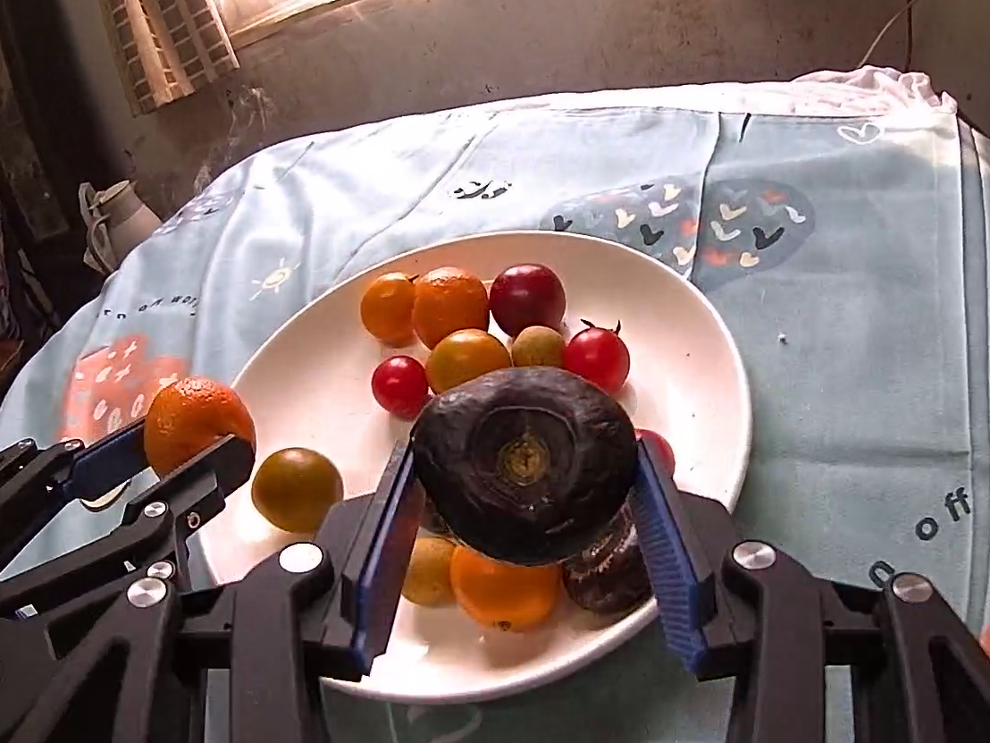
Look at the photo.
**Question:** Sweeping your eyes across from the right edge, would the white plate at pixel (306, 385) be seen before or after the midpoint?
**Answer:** after

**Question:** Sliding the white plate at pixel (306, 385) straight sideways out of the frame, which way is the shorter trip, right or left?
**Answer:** left

